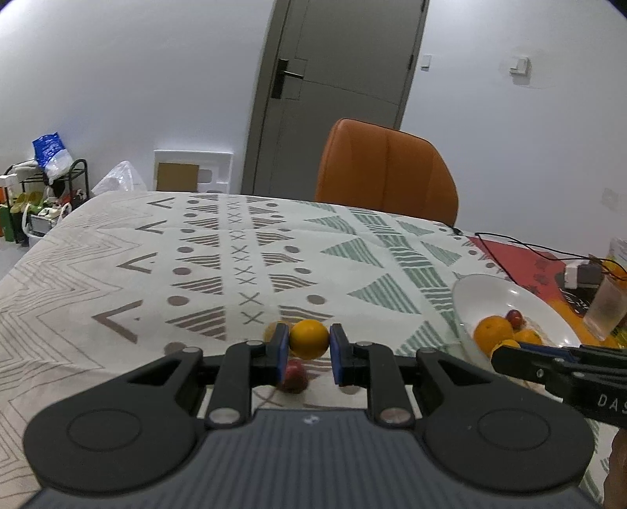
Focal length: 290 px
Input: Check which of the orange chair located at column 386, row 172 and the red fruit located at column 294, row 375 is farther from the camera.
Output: The orange chair
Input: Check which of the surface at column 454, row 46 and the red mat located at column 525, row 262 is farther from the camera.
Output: The surface at column 454, row 46
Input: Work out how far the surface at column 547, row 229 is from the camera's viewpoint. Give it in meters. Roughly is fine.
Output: 0.73 m
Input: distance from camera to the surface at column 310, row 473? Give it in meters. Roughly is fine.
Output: 0.04 m
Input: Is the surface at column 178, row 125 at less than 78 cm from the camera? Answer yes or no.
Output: No
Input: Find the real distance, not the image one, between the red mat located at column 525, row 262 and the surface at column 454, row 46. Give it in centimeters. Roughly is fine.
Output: 127 cm
